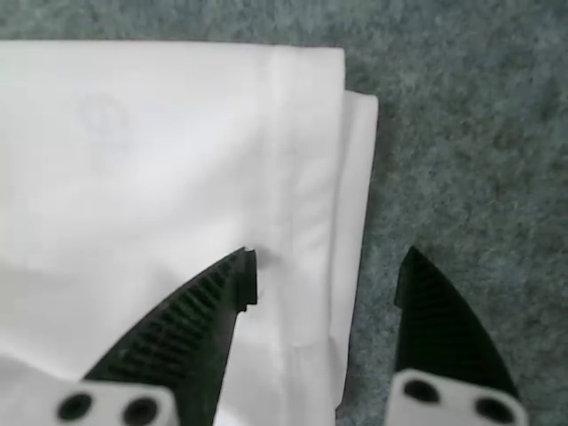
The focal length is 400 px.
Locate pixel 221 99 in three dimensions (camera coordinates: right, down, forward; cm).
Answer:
(-1.6, -2.9, 11.1)

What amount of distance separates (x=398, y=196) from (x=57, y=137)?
10.1 centimetres

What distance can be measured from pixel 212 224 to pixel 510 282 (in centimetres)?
9.2

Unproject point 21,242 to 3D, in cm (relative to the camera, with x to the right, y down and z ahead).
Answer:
(-8.2, 1.1, 12.8)

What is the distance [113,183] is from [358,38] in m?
0.08

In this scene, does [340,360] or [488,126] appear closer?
[488,126]

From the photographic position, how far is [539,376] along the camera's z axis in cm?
13.2

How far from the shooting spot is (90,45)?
111 mm

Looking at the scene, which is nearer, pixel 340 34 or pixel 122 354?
pixel 122 354

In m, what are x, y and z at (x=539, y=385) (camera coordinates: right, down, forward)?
(0.086, 0.059, 0.133)

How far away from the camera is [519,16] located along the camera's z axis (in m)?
0.10

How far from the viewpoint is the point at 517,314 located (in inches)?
4.95

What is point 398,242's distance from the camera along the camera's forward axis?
12.1cm

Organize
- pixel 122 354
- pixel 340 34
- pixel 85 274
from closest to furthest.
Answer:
pixel 122 354, pixel 340 34, pixel 85 274

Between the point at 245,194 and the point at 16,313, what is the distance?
0.09m

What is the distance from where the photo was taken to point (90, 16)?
0.11 metres

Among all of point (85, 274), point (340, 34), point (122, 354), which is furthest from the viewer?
point (85, 274)

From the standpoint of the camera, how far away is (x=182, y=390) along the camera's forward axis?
0.253 feet

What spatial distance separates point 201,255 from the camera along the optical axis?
12.4 cm

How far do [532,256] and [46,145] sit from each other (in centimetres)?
14.7

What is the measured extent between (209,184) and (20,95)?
0.06 meters

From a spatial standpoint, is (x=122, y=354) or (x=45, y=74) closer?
(x=122, y=354)

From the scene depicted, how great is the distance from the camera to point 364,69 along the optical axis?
110 millimetres
